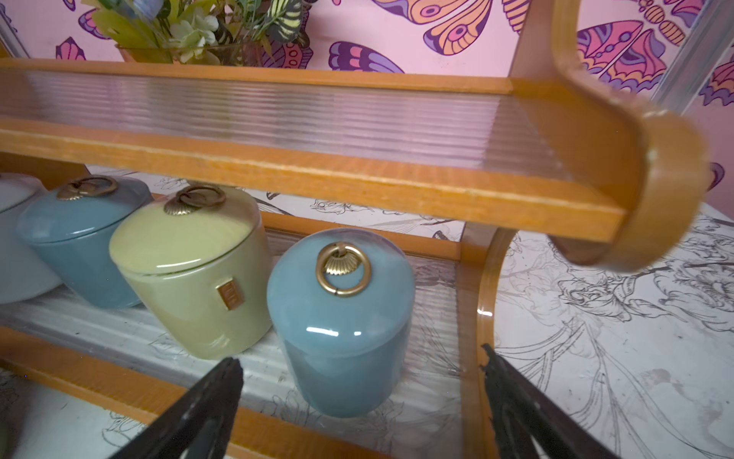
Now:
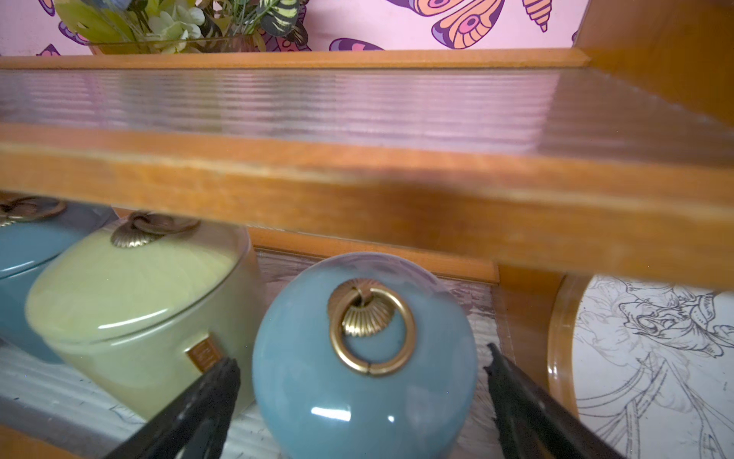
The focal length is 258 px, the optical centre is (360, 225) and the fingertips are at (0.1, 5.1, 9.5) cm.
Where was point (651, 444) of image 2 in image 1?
[557, 378]
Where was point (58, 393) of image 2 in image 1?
[105, 332]
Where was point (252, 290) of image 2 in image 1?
[262, 256]
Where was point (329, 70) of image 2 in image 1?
[325, 88]
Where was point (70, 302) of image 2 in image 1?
[139, 247]
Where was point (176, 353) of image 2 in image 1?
[210, 288]
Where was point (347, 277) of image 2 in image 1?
[332, 241]
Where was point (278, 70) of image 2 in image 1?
[285, 87]
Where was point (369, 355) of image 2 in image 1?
[339, 285]
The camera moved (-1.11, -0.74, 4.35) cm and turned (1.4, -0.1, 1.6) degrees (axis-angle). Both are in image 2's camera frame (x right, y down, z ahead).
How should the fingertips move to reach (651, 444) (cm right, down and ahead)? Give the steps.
Match in image 1: (557, 378)
Lens distortion: small
Corrected for the turn = (557, 378) rotated by (-1.4, 0.1, -1.6) degrees = (565, 381)
Shift in x = 565 - 651 = -86 px
Pixels from centre = 565 - 360 = 205 px
Depth = (focal length * move right - pixels from centre * move ahead) / shift = (258 * (-1.11) - 205 * 4.35) / (-86) = (-286.38 - 891.75) / (-86) = -1178.13 / (-86) = 13.7 cm
Right of the camera ~ 15.5 cm
Down from the camera ~ 10.8 cm
From the fingertips = (right, down, depth) - fingertips = (15.5, 10.8, 13.7) - (0.1, 5.1, 9.5) = (15.4, 5.7, 4.2) cm
Would closing now pinch that exact spot? no
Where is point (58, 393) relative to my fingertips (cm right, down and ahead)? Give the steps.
Match in image 1: (105, 332)
Lens distortion: small
Corrected for the turn = (105, 332) rotated by (-1.4, 0.1, -1.6) degrees = (106, 346)
Shift in x = 106 - 58 = 48 px
Pixels from centre = 106 - 360 = -254 px
Depth = (focal length * move right - pixels from centre * move ahead) / shift = (258 * (-1.11) - (-254) * 4.35) / 48 = (-286.38 - (-1104.9)) / 48 = 818.52 / 48 = 17.1 cm
Right of the camera ~ -20.1 cm
Down from the camera ~ 10.5 cm
From the fingertips = (right, down, depth) - fingertips = (-20.1, 10.5, 17.1) - (0.1, 5.1, 9.5) = (-20.2, 5.4, 7.6) cm
Would closing now pinch that exact spot? no
